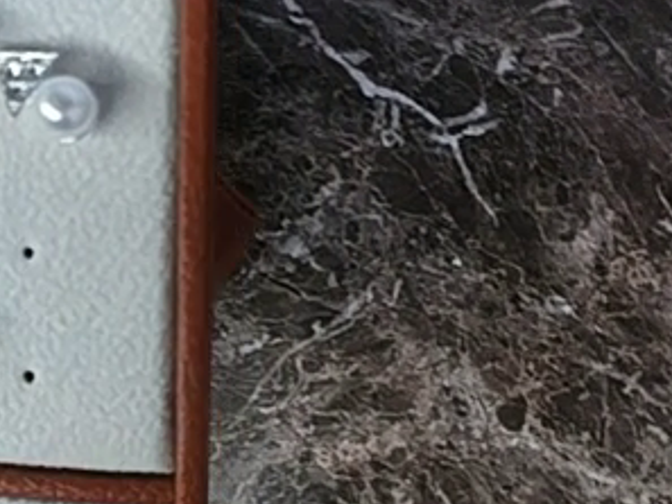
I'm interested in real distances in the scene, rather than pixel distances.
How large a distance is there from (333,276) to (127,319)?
0.283 m

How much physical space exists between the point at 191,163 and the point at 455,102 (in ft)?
0.989

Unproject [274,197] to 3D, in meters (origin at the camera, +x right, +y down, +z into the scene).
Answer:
(-0.029, -0.026, 0.365)

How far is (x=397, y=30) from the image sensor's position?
1.211 feet

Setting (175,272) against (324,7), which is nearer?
(175,272)

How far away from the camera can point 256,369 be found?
0.362 m

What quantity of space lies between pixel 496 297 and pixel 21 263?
0.310 meters

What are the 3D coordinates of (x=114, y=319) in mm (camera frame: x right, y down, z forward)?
(-24, 8, 83)

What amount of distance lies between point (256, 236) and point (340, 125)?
6.6 centimetres

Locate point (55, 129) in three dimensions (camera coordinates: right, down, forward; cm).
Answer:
(-3.0, -1.3, 7.9)

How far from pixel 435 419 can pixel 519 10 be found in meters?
0.204

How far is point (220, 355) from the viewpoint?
36.1 centimetres

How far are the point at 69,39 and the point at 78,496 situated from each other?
5.3 centimetres

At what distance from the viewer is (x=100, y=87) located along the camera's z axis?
0.267ft

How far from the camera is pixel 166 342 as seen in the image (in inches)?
3.32

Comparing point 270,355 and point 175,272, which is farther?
point 270,355

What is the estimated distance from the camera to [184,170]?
0.276 feet

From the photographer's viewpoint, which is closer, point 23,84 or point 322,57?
point 23,84

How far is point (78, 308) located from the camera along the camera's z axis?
0.082 meters

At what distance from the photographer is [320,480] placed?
0.363 meters

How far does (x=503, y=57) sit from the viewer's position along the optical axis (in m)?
0.371
